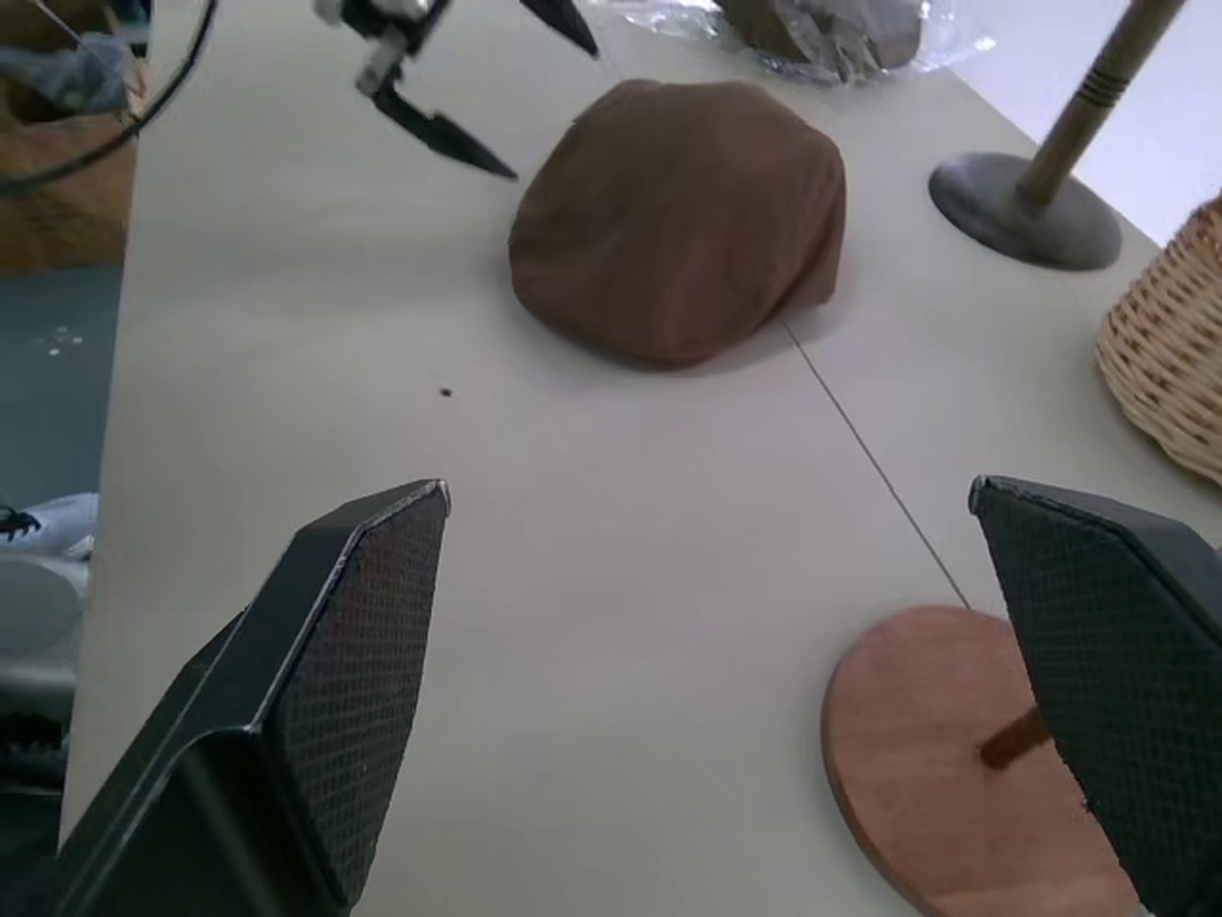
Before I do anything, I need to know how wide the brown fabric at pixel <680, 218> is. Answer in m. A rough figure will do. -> roughly 0.20 m
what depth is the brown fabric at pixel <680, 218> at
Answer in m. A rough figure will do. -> roughly 0.43 m
